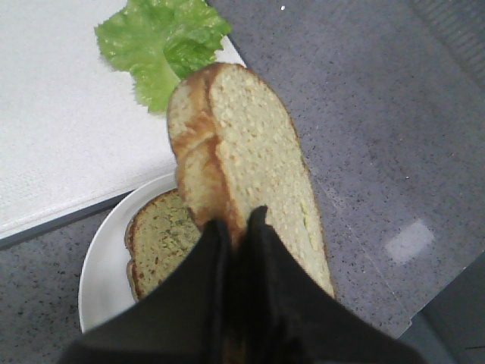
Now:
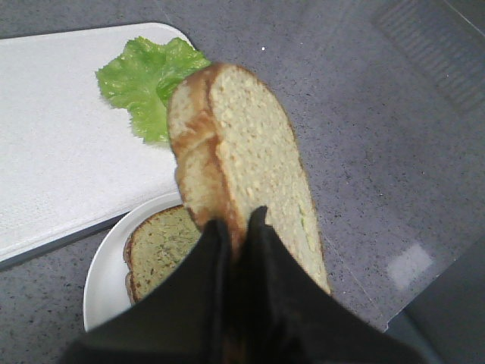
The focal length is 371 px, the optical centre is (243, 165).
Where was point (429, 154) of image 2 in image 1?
[459, 133]
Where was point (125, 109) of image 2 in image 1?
[127, 72]
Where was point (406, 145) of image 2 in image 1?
[435, 123]
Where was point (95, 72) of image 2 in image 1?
[95, 28]
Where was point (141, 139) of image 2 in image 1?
[145, 107]
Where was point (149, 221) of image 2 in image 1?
[154, 203]
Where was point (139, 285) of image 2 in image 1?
[141, 276]
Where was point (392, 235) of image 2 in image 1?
[418, 223]
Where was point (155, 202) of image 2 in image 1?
[161, 181]
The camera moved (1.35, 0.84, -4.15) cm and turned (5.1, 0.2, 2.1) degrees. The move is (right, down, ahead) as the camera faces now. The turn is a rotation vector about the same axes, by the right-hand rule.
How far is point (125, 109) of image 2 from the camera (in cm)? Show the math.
Same point in image 1: (127, 72)
Lens distortion: small
Corrected for the turn = (127, 72) rotated by (-5.1, -0.2, -2.1) degrees = (125, 111)
Disparity in y = 111 - 109 = 2 px, too small to triangulate
Depth: about 39.9 cm
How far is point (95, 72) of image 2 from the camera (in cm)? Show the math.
Same point in image 1: (95, 28)
Lens distortion: small
Corrected for the turn = (95, 28) rotated by (-5.1, -0.2, -2.1) degrees = (93, 70)
Disparity in x = 93 - 95 = -2 px, too small to triangulate
Depth: about 41.0 cm
